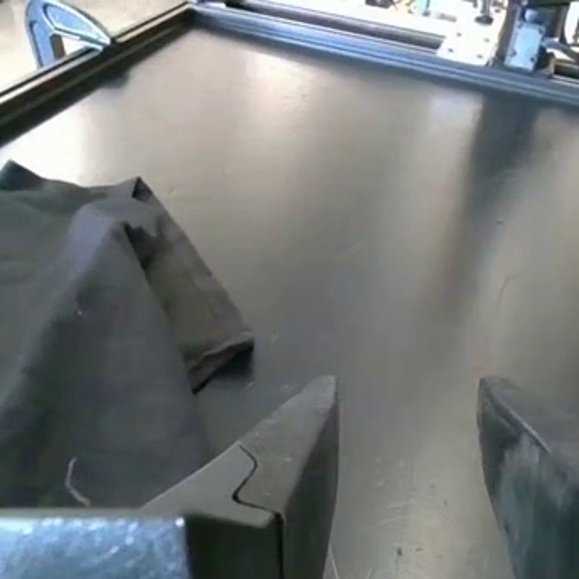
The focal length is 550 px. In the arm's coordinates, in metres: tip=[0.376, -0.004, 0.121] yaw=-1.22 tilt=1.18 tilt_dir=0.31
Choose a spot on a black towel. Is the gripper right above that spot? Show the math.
Black towel: pixel (7, 321)
Spot straight below the gripper: below the image
Error right in the image ≈ -0.157 m
Error up in the image ≈ 0.100 m
Image right, in the arm's axes = (cos(yaw), sin(yaw)) = (cos(-1.22), sin(-1.22)) = (0.344, -0.939)
Image up, in the arm's axes = (-sin(yaw), cos(yaw)) = (0.939, 0.344)
Move = error right · image right + error up · image up = -0.157 · (0.344, -0.939) + 0.100 · (0.939, 0.344) = (0.040, 0.182) m
Goal = tip + move = (0.376, -0.004) + (0.040, 0.182) = (0.416, 0.178) m
Distance to move = √(0.040² + 0.182²) = 0.186 m
Lined up (within 0.02 m)? 0.186 ≥ 0.02, so no
